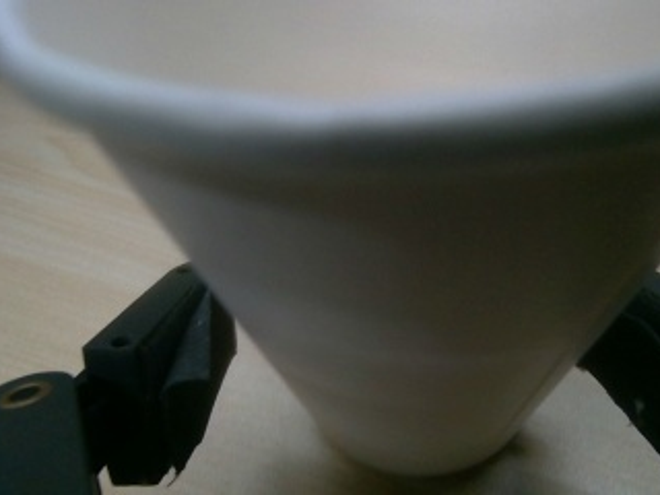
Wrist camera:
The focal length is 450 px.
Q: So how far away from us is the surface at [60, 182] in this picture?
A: roughly 22.0 centimeters
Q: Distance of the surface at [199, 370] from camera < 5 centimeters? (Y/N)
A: N
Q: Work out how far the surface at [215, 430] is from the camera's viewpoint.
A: roughly 12.3 centimeters
